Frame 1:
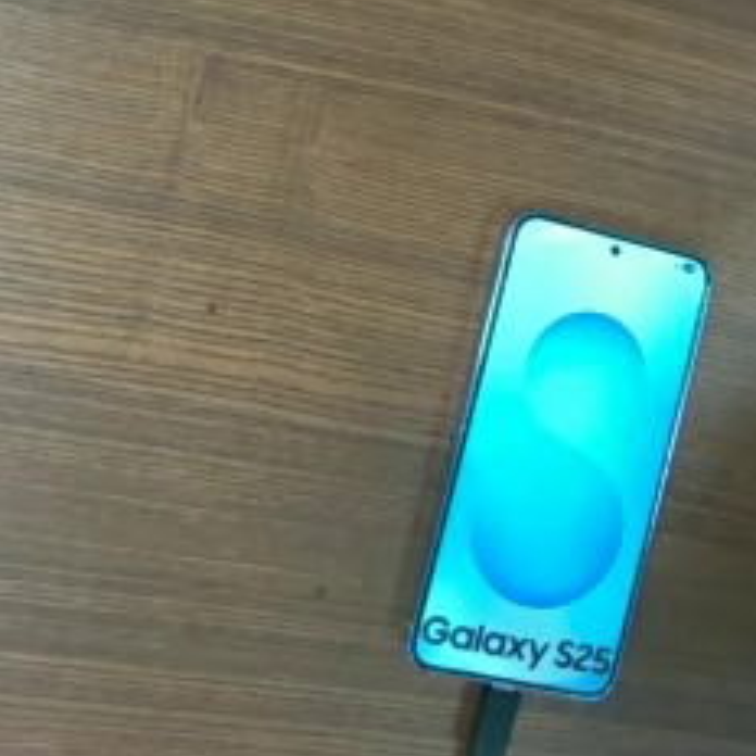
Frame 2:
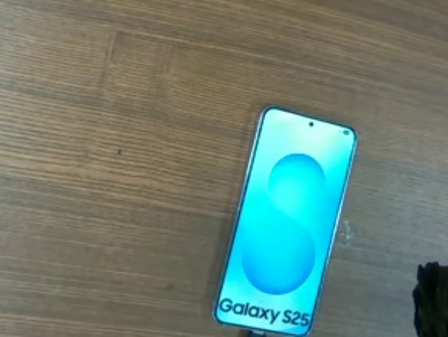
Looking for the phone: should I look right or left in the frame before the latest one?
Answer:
Right
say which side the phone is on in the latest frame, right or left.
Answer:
Right
